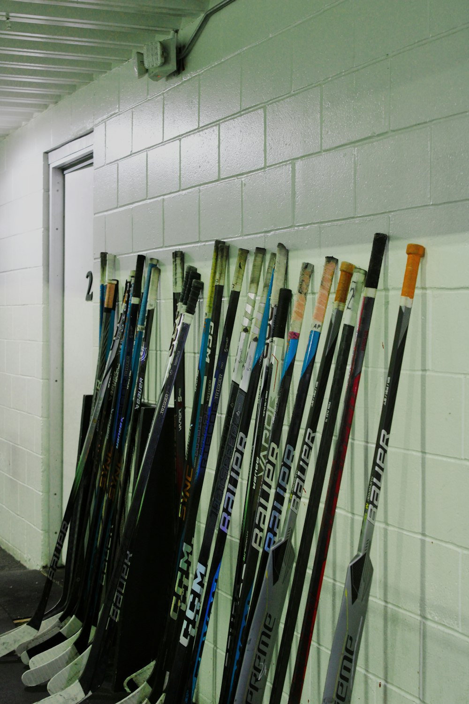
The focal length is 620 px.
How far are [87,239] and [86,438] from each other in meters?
1.20

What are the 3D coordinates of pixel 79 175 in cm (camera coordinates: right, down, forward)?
(-85, -96, 337)

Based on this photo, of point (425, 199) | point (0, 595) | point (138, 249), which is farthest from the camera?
point (0, 595)

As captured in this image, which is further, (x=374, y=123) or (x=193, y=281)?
(x=193, y=281)

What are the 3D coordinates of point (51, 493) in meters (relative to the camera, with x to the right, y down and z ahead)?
(-1.04, 0.80, 3.49)

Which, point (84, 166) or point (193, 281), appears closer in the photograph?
point (193, 281)

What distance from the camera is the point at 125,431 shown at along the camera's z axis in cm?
257

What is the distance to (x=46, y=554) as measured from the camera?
3.47m

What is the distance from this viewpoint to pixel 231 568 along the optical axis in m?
2.14

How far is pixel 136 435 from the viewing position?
8.18ft

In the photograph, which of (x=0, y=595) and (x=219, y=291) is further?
(x=0, y=595)

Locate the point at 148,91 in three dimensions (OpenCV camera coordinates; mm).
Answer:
(-358, -1084, 2564)

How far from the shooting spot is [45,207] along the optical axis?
3.53 m

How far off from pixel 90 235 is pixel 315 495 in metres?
2.14

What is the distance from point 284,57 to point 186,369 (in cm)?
114

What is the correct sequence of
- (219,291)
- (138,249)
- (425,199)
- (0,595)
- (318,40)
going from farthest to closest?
(0,595) > (138,249) > (219,291) > (318,40) > (425,199)

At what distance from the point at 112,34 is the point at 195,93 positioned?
1.63 feet

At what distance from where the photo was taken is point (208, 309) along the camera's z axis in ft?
7.15

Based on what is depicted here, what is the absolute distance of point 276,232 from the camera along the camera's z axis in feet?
6.42

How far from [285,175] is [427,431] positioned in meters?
0.90

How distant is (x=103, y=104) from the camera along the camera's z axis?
9.50 feet

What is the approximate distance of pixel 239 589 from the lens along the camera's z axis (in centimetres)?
184

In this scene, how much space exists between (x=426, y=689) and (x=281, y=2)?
200cm
